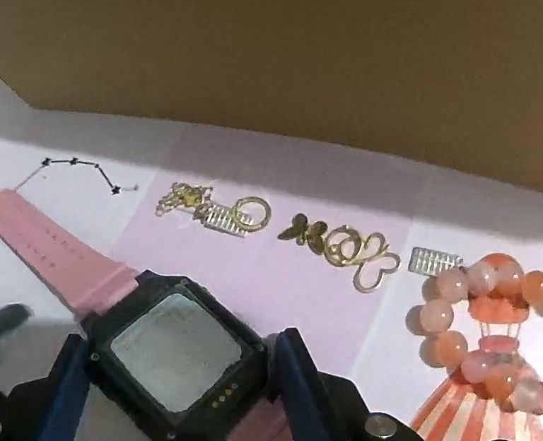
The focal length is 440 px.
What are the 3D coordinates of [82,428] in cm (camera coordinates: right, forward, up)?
(-5.5, 11.3, -6.4)

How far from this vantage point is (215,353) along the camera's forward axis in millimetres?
93

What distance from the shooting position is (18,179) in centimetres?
16.1

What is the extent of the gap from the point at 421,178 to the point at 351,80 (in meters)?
0.037

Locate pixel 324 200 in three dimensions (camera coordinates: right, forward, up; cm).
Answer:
(1.5, 12.7, 0.6)

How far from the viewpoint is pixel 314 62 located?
10.4 cm

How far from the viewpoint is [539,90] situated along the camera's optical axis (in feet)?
0.272

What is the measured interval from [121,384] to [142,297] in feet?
0.081

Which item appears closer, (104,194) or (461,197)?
(461,197)

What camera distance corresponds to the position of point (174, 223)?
13.4cm

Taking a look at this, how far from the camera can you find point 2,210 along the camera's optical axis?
0.148m

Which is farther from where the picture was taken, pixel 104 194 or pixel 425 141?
pixel 104 194

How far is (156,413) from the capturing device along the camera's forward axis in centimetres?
8.1

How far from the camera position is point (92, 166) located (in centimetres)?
15.3

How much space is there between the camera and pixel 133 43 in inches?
4.53

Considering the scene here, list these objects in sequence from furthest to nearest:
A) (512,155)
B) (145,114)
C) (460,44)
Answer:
(145,114) → (512,155) → (460,44)

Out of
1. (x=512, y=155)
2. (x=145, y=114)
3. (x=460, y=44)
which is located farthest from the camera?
(x=145, y=114)

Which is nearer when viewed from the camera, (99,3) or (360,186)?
(99,3)

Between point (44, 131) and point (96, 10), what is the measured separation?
85 millimetres

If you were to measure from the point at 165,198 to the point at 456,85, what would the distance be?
94 millimetres

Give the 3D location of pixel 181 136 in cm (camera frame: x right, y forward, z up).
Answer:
(-3.1, 14.8, 2.9)

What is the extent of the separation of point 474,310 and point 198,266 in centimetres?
7.9

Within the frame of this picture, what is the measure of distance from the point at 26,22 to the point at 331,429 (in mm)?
142
